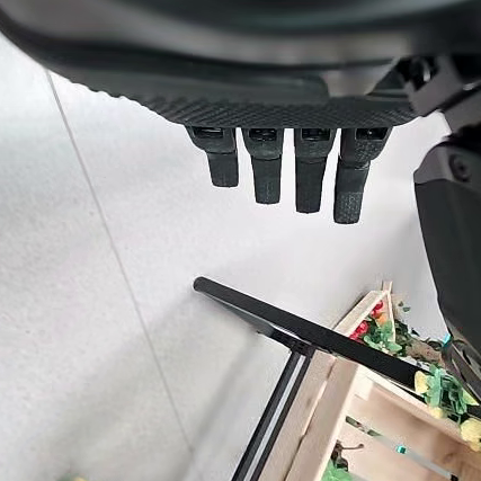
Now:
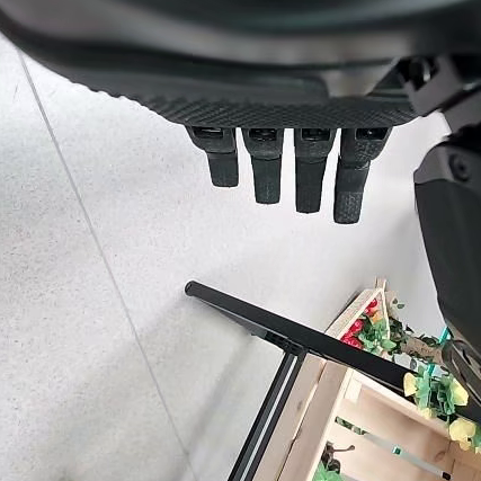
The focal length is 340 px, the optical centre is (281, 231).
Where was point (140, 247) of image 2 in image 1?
[150, 240]
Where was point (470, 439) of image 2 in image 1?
out of view
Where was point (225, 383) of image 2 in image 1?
[231, 380]
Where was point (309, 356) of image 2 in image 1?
[317, 353]
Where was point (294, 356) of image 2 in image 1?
[300, 355]
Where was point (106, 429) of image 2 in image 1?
[113, 422]
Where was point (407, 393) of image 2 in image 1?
[418, 392]
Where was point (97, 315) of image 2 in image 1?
[107, 308]
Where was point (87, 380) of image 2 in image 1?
[95, 372]
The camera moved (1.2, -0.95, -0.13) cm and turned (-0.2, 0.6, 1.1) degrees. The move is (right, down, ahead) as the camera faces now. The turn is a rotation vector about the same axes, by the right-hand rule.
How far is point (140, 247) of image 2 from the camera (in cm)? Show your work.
In image 1: (150, 240)
Lens distortion: small
Corrected for the turn = (150, 240) rotated by (0.2, -0.6, -1.1) degrees = (146, 241)
Shift in x = 146 − 140 = 6 px, too small to triangulate
Estimated depth ≈ 62.3 cm
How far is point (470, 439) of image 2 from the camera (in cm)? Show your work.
In image 1: out of view, so can't triangulate
Estimated depth ≈ 42.0 cm
